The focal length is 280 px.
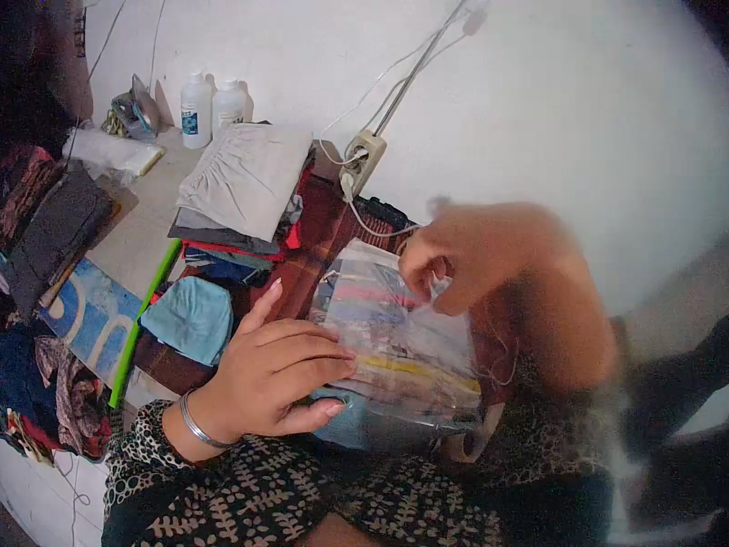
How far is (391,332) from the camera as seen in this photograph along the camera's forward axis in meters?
0.257

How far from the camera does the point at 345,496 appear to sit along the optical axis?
0.751ft

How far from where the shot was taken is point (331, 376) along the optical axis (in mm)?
189

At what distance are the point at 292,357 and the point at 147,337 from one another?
0.391 metres

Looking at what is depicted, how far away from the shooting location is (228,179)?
37.4 centimetres

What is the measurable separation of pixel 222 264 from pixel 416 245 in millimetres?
368

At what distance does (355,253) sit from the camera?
0.302m

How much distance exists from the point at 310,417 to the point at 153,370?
382mm

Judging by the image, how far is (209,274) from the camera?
1.503ft

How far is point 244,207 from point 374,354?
28.8cm

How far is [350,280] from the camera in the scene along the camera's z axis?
27.5 centimetres

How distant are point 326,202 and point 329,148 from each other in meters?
0.136

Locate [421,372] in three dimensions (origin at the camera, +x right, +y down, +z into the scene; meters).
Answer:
(0.051, 0.088, 0.236)

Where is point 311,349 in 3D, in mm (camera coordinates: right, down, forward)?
(-38, 54, 192)

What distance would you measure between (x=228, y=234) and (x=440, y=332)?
12.72 inches

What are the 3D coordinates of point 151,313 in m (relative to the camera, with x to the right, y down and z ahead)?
(-0.352, 0.062, 0.363)

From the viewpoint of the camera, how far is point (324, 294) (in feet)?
0.876

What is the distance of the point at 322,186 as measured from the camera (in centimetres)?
69.2
